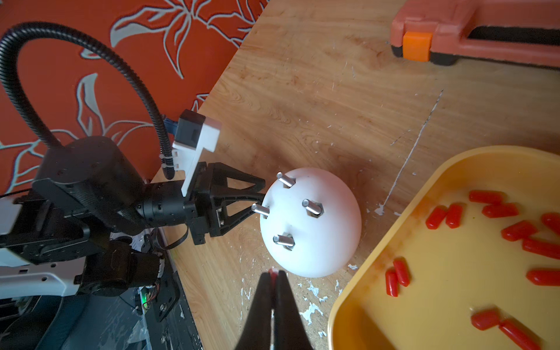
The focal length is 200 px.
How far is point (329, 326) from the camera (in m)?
0.189
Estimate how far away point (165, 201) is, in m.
0.246
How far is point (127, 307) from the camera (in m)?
0.479
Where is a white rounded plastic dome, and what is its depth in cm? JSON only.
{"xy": [325, 236], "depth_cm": 18.5}
